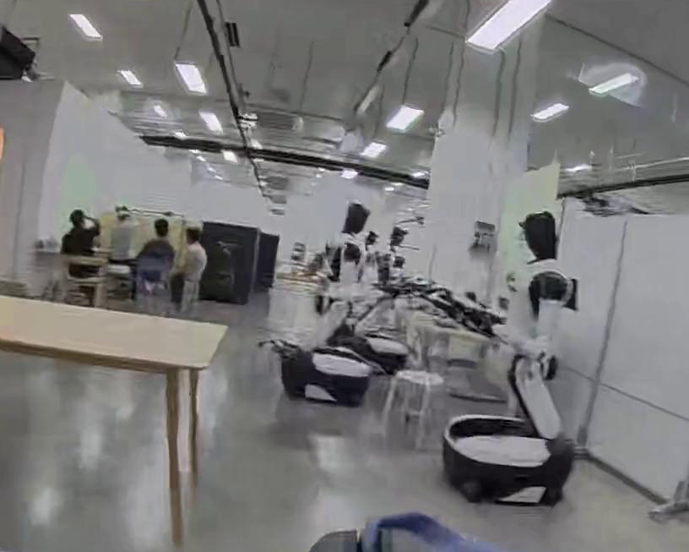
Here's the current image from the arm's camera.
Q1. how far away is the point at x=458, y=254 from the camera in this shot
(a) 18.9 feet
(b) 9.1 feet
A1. (a) 18.9 feet

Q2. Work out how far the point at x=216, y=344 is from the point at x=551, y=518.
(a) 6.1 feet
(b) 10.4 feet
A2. (a) 6.1 feet

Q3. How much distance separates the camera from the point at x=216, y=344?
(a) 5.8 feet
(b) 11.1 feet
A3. (a) 5.8 feet

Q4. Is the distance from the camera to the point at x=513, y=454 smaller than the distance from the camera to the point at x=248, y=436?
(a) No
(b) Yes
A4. (b) Yes

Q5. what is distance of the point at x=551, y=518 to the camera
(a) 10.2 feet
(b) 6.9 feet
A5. (b) 6.9 feet

